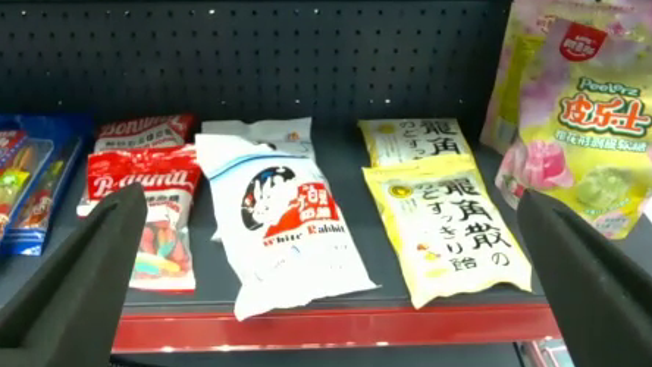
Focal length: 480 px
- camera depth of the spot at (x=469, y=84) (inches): 24.0
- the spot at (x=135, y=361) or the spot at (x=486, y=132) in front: spot at (x=486, y=132)
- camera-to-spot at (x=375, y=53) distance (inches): 22.8
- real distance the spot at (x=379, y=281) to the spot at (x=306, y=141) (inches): 8.3
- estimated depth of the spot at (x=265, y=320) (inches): 16.5
